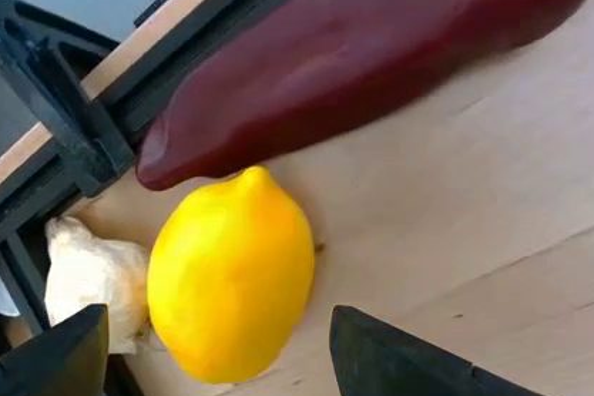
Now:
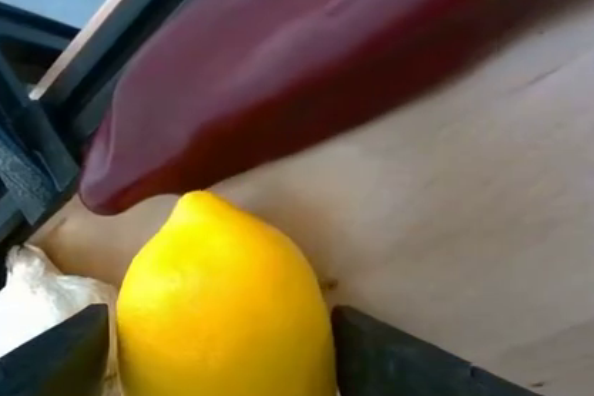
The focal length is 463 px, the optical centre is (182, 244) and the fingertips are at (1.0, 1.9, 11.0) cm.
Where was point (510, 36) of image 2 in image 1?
[454, 76]
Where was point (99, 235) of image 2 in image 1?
[129, 211]
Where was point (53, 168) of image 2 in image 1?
[112, 153]
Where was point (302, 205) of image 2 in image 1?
[303, 187]
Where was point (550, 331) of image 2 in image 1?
[465, 280]
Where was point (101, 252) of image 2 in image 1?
[131, 224]
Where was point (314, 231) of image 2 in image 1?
[310, 208]
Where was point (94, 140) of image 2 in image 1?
[148, 132]
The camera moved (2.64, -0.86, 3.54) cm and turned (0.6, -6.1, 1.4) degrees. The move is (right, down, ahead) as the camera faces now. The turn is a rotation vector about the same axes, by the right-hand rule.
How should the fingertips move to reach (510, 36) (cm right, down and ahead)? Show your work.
Same point in image 1: (454, 76)
Lens distortion: small
Corrected for the turn = (454, 76) rotated by (-0.6, 6.1, -1.4) degrees = (519, 62)
Shift in y = 62 - 36 = 26 px
Pixels from centre = 62 - 244 = -182 px
Depth = (focal length × move down - pixels from centre × move ahead) / shift = (463 × (-0.86) - (-182) × 3.54) / 26 = (-398.18 - (-644.28)) / 26 = 246.1 / 26 = 9.5 cm
Right of the camera = (x - centre x) × depth / focal length = (510 - 182) × 9.5 / 463 = 6.7 cm
Down from the camera = (y - centre y) × depth / focal length = (36 - 244) × 9.5 / 463 = -4.3 cm
From the fingertips = (right, down, depth) - fingertips = (6.7, -4.3, 9.5) - (1.0, 1.9, 11.0) = (5.7, -6.2, -1.5) cm
Between the fingers? no
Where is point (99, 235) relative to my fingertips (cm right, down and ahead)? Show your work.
Same point in image 1: (129, 211)
Lens distortion: small
Corrected for the turn = (129, 211) rotated by (-0.6, 6.1, -1.4) degrees = (178, 217)
Shift in x = 178 - 99 = 79 px
Pixels from centre = 178 - 182 = -4 px
Depth = (focal length × move right - pixels from centre × move ahead) / shift = (463 × 2.64 - (-4) × 3.54) / 79 = (1222.32 - (-14.16)) / 79 = 1236.48 / 79 = 15.7 cm
Right of the camera = (x - centre x) × depth / focal length = (99 - 182) × 15.7 / 463 = -2.8 cm
Down from the camera = (y - centre y) × depth / focal length = (235 - 244) × 15.7 / 463 = -0.3 cm
From the fingertips = (right, down, depth) - fingertips = (-2.8, -0.3, 15.7) - (1.0, 1.9, 11.0) = (-3.8, -2.2, 4.7) cm
Between the fingers? no
